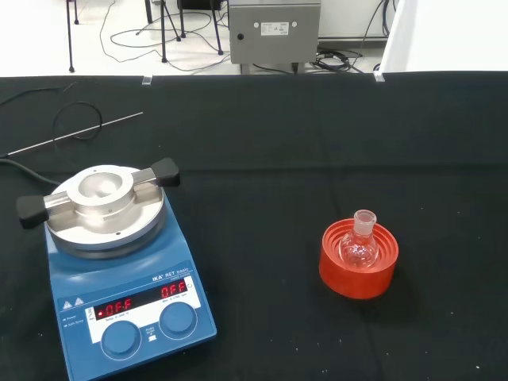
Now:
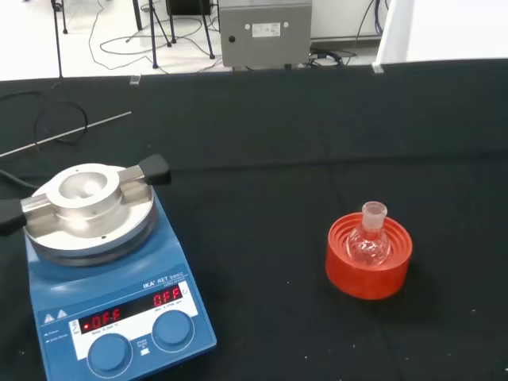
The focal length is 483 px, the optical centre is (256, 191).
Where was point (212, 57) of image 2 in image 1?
[220, 53]
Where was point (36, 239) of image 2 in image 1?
[56, 233]
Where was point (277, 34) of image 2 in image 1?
[285, 33]
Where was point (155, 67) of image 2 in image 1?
[164, 61]
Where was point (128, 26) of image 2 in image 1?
[139, 19]
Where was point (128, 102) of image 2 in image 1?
[141, 103]
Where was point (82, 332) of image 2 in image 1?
[97, 318]
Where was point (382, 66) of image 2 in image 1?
[383, 75]
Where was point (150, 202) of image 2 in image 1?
[160, 202]
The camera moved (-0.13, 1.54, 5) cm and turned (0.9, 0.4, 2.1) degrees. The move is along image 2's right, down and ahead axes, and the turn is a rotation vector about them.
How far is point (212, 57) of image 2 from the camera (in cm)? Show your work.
Same point in image 1: (220, 53)
Lens distortion: small
Without the rotation = (220, 53) rotated by (-0.9, -0.4, -2.1) degrees = (212, 63)
Parallax in y = 63 - 57 = 6 px, too small to triangulate
Estimated depth ≈ 269.7 cm
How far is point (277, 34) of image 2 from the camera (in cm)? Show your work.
Same point in image 1: (285, 33)
Lens distortion: small
Without the rotation = (285, 33) rotated by (-0.9, -0.4, -2.1) degrees = (276, 41)
Parallax in y = 41 - 34 = 7 px, too small to triangulate
Estimated depth ≈ 227.9 cm
